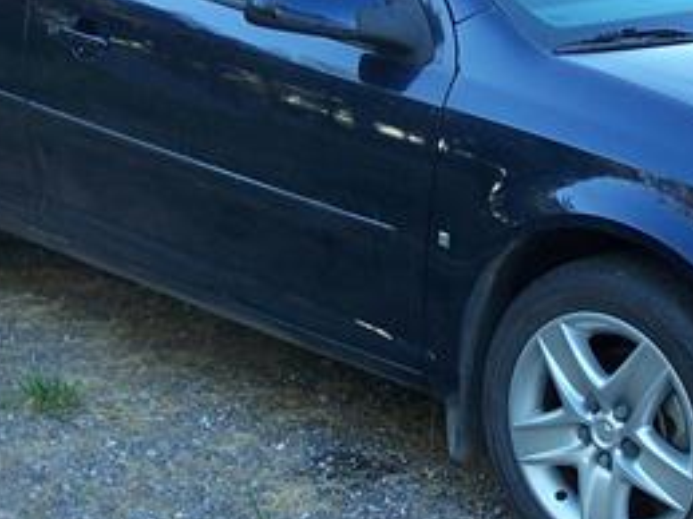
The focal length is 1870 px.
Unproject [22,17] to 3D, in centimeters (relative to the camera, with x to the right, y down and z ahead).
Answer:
(-89, -67, 526)

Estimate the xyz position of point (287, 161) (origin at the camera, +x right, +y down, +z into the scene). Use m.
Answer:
(-0.14, -0.23, 4.43)

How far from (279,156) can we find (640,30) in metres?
0.91

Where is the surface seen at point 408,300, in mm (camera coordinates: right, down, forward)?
(139, 93, 4204)

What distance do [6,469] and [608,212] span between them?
1.62 metres

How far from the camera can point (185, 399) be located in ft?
16.2

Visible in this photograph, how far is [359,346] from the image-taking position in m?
4.38

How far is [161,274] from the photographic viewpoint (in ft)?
16.2

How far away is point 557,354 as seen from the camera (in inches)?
153

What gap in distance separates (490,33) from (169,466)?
51.1 inches

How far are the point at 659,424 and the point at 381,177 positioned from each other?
34.5 inches

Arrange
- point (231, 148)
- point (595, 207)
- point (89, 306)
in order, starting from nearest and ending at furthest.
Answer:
1. point (595, 207)
2. point (231, 148)
3. point (89, 306)

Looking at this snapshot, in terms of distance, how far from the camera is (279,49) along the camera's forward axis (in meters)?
4.45

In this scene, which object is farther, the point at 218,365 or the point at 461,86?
the point at 218,365

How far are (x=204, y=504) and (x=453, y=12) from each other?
4.08 ft

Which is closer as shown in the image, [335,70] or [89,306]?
[335,70]

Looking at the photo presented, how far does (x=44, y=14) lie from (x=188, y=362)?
40.7 inches

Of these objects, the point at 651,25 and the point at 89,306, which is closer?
the point at 651,25

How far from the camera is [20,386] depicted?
16.4 ft

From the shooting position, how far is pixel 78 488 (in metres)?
4.36

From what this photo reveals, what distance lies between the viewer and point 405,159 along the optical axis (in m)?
4.15

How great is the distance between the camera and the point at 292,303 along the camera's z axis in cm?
451

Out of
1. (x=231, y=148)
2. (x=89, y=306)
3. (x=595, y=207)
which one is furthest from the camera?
(x=89, y=306)
